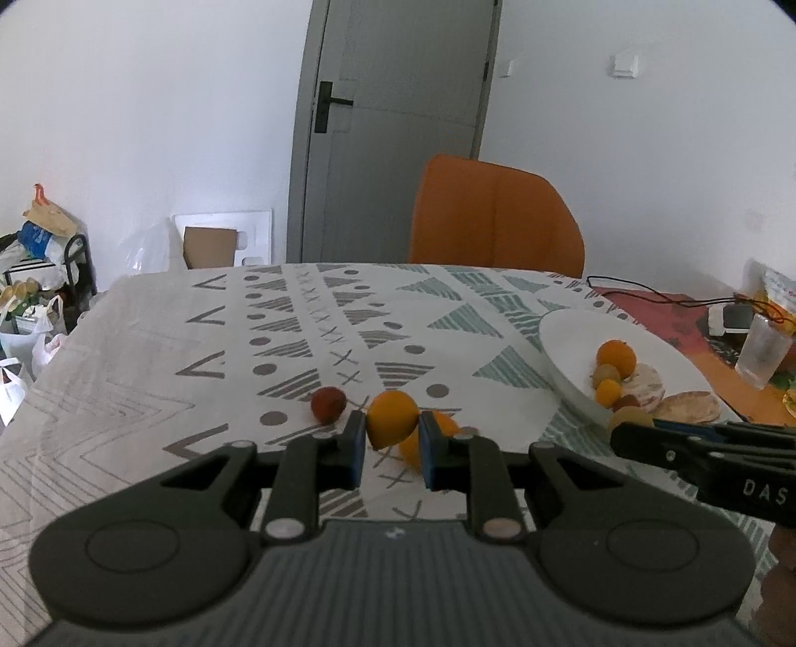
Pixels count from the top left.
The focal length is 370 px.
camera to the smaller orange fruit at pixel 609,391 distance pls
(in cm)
about 27.4 cm

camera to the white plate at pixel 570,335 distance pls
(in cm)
about 35.0 cm

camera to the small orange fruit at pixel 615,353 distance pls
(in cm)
about 31.4 cm

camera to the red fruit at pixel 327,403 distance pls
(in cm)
about 23.5 cm

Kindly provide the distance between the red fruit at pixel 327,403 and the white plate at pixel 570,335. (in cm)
about 25.5 cm

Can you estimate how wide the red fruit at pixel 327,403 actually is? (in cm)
about 2.5 cm

